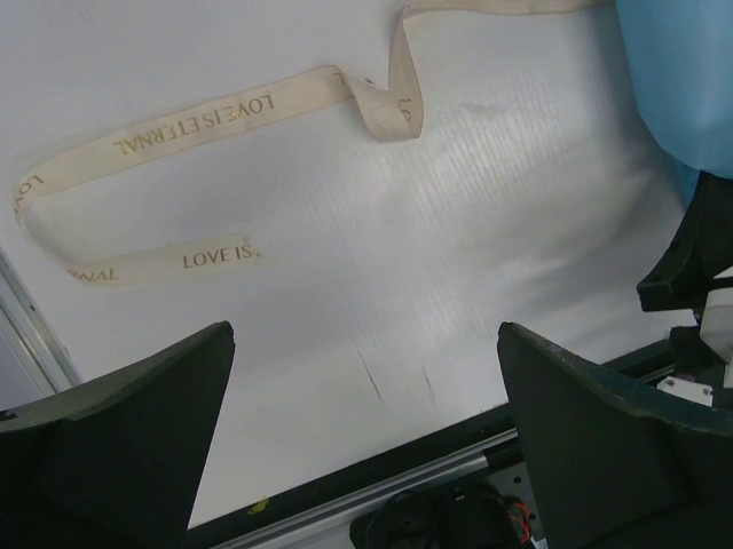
Q: left shift needed to align gripper with the cream ribbon?
A: No.
Q: What's the forward offset of the cream ribbon from the fingertips along the tool axis (metres)? No need to be exact.
A: 0.22 m.
